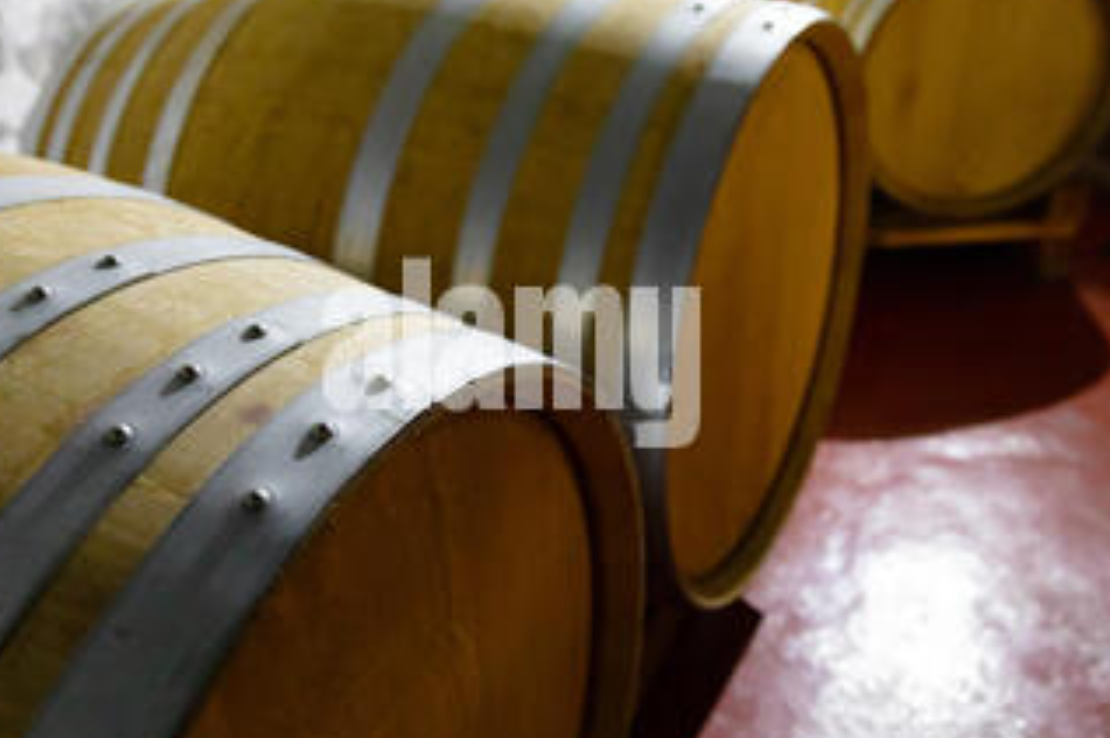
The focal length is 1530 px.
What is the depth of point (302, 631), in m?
1.236
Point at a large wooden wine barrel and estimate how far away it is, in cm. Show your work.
Position in the image: (523, 166)
Edge pixels: (131, 12), (852, 299)
Size in pixels = √((852 − 131)² + (299 − 12)²) = 776 px
Actual size ≈ 85.0 cm
Depth = focal length × actual size / size in pixels = 1530 × 85.0 / 776 = 167.6 cm
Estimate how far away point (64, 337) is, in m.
1.269
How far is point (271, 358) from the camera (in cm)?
126.2
